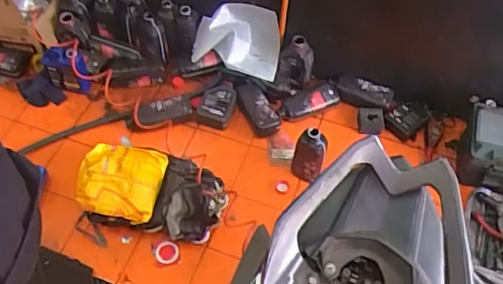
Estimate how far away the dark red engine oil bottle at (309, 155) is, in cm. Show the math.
Endpoints: (316, 128), (303, 180)
True size ≈ 17.1 cm
Size in the image = √((316 - 303)² + (180 - 128)²) = 54 px
Focal length ≈ 530 px
Depth = focal length × true size / size in the image = 530 × 17.1 / 54 = 167.8 cm
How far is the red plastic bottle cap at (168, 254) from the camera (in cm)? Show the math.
Endpoints: (154, 252), (179, 252)
True size ≈ 7.8 cm
Size in the image = 179 - 154 = 25 px
Depth = focal length × true size / size in the image = 530 × 7.8 / 25 = 165.4 cm
